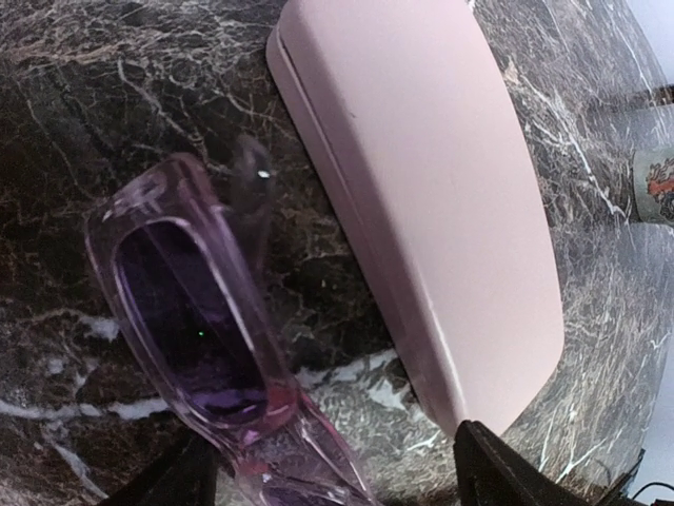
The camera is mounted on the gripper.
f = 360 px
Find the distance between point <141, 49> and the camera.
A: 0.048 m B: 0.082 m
B
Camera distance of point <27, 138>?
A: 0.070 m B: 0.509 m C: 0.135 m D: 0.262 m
A
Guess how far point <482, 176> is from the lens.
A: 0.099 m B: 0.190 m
A
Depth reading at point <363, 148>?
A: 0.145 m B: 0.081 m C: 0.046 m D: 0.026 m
B
